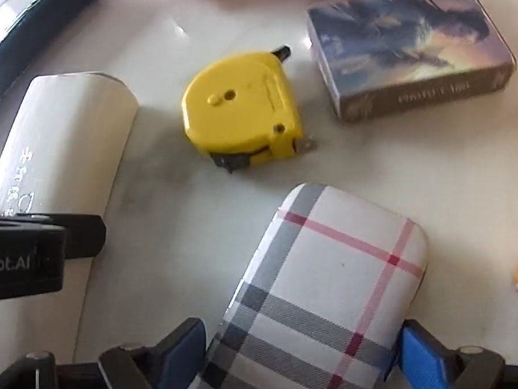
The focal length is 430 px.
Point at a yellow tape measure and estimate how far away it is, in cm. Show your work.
Position in the image: (244, 109)
Opposite edges: (183, 125), (293, 99)
Apparent size = √((293 - 183)² + (125 - 99)²) = 113 px
Real size ≈ 4.4 cm
Distance = focal length · real size / apparent size = 430 · 4.4 / 113 = 16.7 cm
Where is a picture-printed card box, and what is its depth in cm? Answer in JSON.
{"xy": [413, 52], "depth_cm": 16.4}
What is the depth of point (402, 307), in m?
0.123
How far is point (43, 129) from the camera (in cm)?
16.5
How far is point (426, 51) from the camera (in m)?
0.164
